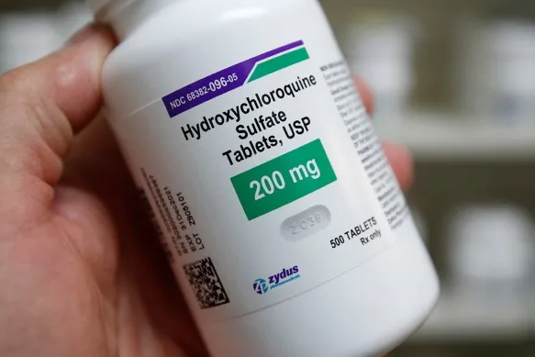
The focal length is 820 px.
| nearest pick (point column 412, row 284, point column 138, row 228) | Point column 412, row 284 |
| point column 340, row 114 / the bottle label at column 263, row 181 distance | 2.9 cm |
| the bottle label camera distance | 20.7 cm |
| point column 412, row 284 distance from point column 138, row 228 | 9.5 cm |
